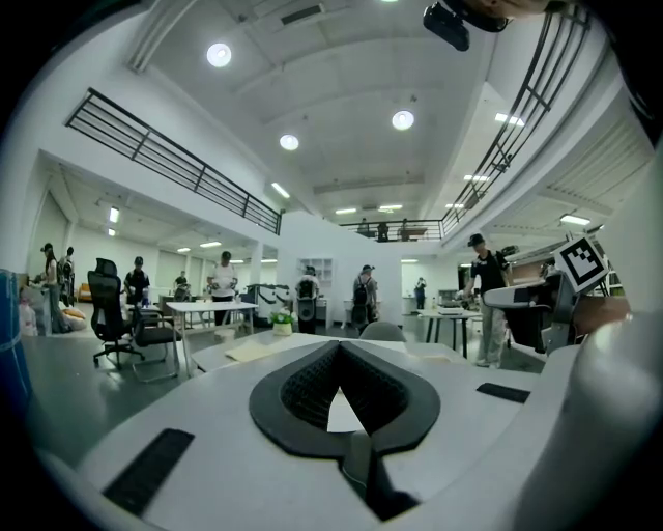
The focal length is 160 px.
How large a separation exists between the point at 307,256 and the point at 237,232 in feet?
6.876

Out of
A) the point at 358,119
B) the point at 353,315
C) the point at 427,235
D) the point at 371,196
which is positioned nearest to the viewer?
the point at 353,315

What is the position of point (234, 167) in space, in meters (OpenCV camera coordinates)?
(-2.920, -2.775, 3.627)

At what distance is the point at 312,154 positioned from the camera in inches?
212.98

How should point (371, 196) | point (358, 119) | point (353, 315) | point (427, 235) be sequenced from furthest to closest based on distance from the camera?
point (371, 196) → point (427, 235) → point (358, 119) → point (353, 315)

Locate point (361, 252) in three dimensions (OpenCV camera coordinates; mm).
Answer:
(706, -328, 4441)

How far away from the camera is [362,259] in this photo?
4.395 meters

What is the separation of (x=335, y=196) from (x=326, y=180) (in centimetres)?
115.7

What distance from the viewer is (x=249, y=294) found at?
11.519 ft

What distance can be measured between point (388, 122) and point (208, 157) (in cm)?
530.2

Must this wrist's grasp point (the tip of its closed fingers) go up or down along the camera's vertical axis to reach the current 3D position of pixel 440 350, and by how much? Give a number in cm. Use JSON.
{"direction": "down", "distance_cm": 40.5}

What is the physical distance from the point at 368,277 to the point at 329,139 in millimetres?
5026

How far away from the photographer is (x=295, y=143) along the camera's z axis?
378.5 cm

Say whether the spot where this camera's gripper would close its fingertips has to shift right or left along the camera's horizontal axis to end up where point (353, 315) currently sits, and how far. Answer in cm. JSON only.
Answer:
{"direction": "right", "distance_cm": 34.0}

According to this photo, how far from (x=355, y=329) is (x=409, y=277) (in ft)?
12.236

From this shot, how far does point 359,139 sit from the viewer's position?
4685mm

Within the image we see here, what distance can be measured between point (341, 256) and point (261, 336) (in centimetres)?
375.2

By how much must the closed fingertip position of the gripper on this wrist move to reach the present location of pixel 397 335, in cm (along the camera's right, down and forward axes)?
(45.5, 49.1, 98.1)

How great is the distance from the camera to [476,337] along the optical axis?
2494 millimetres

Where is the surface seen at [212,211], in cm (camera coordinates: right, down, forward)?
(-283.8, -121.9, 296.6)

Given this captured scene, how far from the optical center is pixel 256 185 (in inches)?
179.69

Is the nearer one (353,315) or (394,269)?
(353,315)

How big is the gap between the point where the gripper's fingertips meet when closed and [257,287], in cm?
406.1

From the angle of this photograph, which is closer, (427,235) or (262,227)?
(262,227)

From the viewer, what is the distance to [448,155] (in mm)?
3754

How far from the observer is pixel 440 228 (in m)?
5.618

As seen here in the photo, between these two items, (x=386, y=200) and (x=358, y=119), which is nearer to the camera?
(x=358, y=119)
